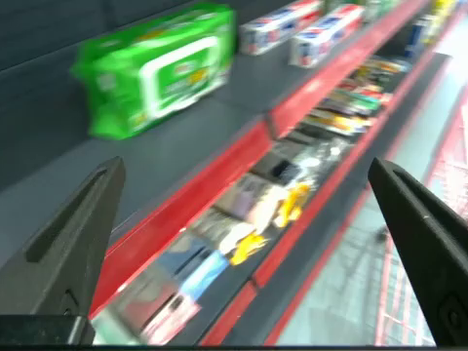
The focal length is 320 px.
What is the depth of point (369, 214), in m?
1.418
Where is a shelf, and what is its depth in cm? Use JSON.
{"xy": [157, 156], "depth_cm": 35.7}
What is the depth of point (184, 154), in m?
0.354
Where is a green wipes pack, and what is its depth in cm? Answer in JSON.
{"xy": [157, 68], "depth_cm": 35.0}
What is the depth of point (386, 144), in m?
1.515
